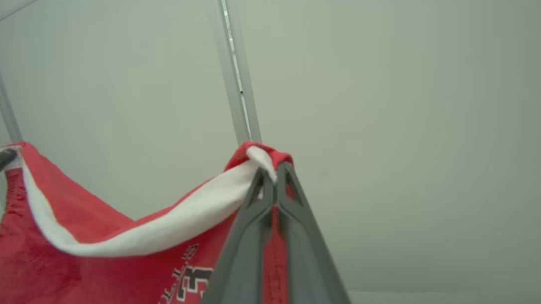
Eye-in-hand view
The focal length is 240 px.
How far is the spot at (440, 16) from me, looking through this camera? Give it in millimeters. 543mm
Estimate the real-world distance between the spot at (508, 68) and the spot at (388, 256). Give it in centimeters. 55.4cm
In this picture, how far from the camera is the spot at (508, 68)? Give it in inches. 20.9in
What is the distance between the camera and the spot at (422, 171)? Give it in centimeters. 62.8cm
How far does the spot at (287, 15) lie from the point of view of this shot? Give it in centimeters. 62.7cm
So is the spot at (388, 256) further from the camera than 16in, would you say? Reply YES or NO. YES
